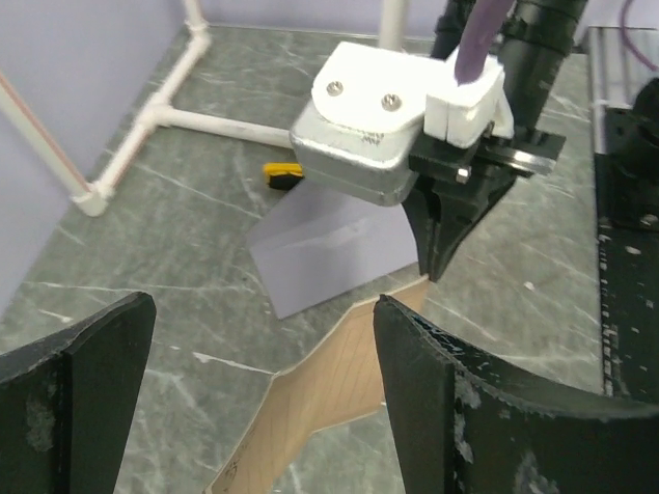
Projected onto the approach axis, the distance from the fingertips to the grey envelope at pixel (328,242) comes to 29.1 cm.
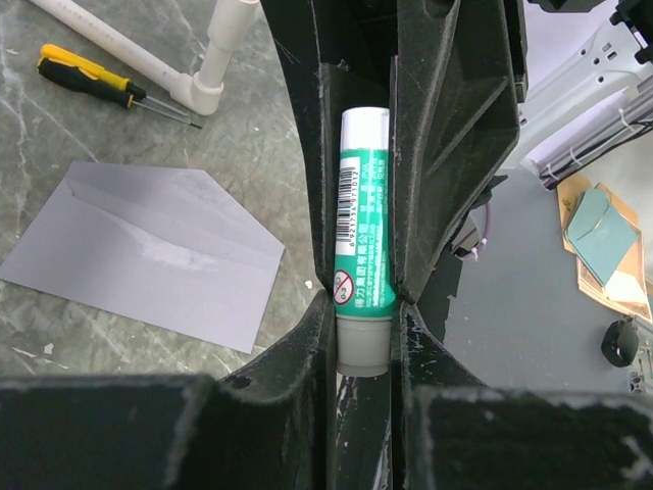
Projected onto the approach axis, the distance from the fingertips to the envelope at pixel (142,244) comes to 19.0 cm.
